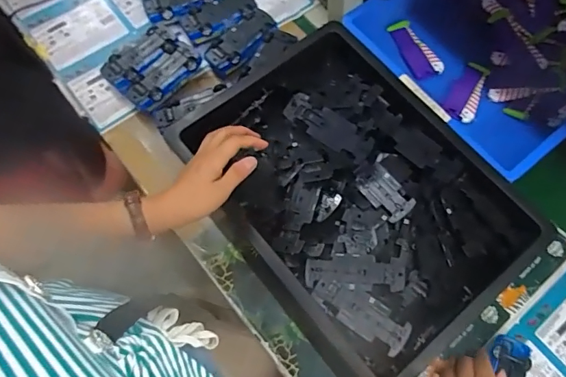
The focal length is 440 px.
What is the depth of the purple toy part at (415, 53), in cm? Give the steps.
Edges: (393, 23), (433, 76)
Physical size: about 11.6 cm
Size in the image = sqrt((433 - 393)^2 + (76 - 23)^2) = 66 px
Distance = focal length * physical size / size in the image = 440 * 11.6 / 66 = 77.3 cm
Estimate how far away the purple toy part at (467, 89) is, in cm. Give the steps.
Edges: (479, 64), (454, 118)
Physical size: about 10.0 cm
Size in the image = sqrt((479 - 454)^2 + (118 - 64)^2) = 60 px
Distance = focal length * physical size / size in the image = 440 * 10.0 / 60 = 73.3 cm
